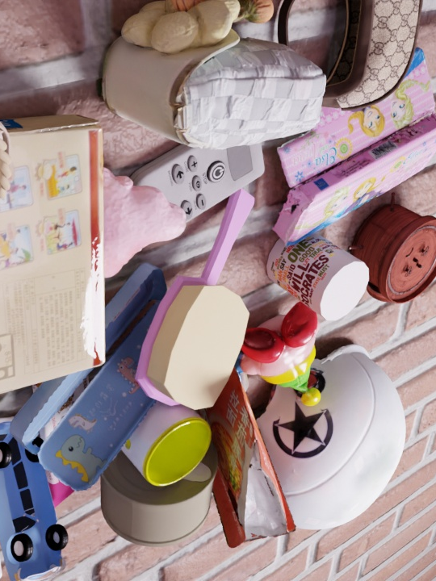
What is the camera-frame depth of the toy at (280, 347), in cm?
89.5
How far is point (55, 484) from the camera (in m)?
0.748
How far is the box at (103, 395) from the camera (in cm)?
70.9
